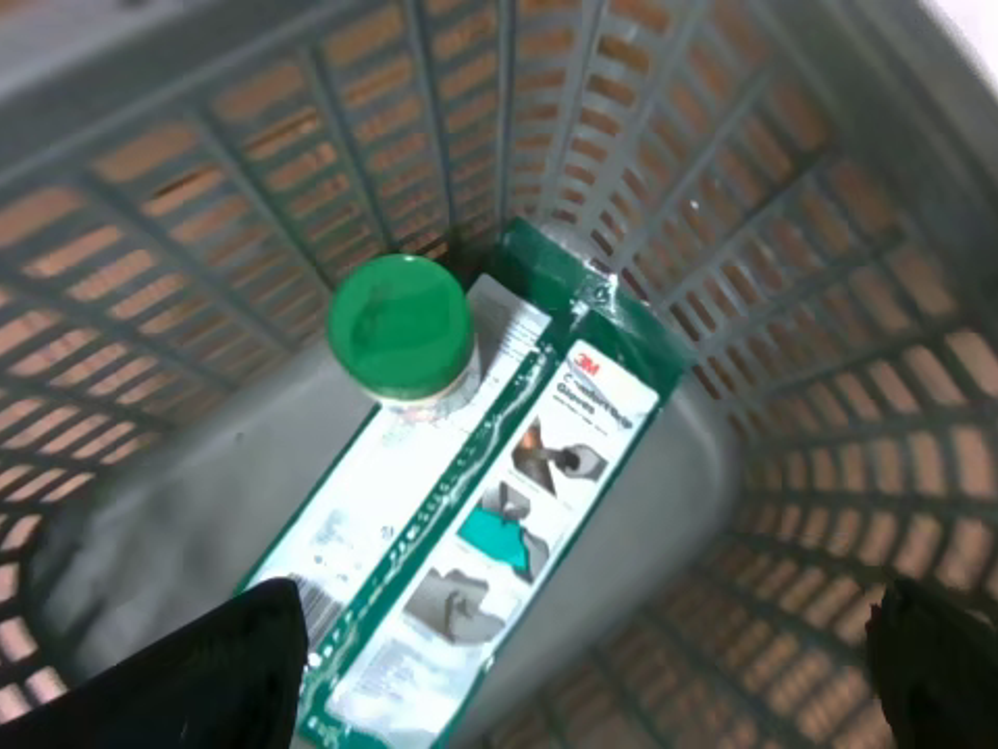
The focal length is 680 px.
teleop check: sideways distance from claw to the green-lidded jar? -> Left 8.7 centimeters
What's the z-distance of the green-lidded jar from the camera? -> Approx. 31.4 centimeters
